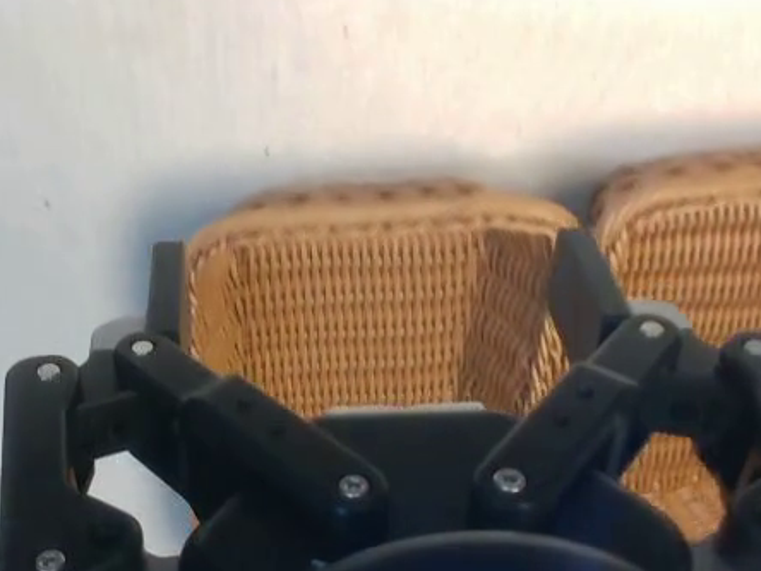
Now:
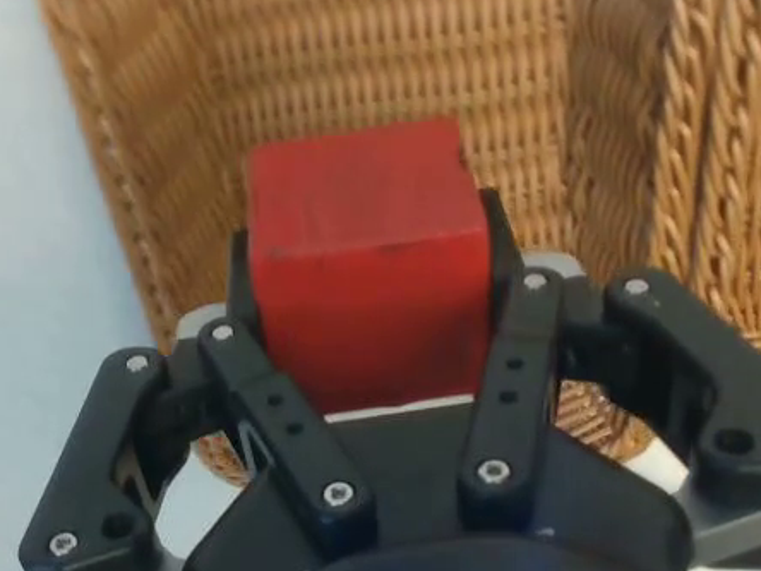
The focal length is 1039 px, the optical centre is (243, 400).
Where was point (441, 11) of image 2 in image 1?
[394, 318]
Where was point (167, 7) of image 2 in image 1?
[229, 310]
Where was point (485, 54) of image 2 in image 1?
[418, 341]
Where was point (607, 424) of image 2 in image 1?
hidden
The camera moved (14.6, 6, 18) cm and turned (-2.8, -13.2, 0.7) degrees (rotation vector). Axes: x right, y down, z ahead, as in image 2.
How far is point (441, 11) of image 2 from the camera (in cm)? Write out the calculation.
In image 1: (394, 318)
Lens distortion: small
Corrected for the turn = (394, 318) rotated by (2.8, 13.2, -0.7) degrees = (652, 256)
Parallax in y = 256 - 11 = 245 px
Pixels from centre = 256 - 400 = -144 px
Depth = (focal length * move down - pixels from centre * move ahead) / parallax = (1039 * 6 - (-144) * 18) / 245 = (6234 - (-2592)) / 245 = 8826 / 245 = 36.0 cm
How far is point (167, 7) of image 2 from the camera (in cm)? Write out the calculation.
In image 1: (229, 310)
Lens distortion: small
Corrected for the turn = (229, 310) rotated by (2.8, 13.2, -0.7) degrees = (471, 254)
Parallax in x = 471 - 167 = 304 px
Pixels from centre = 471 - 243 = 228 px
Depth = (focal length * move right - pixels from centre * move ahead) / parallax = (1039 * 14.6 - 228 * 18) / 304 = (15169.4 - 4104) / 304 = 11065.4 / 304 = 36.4 cm
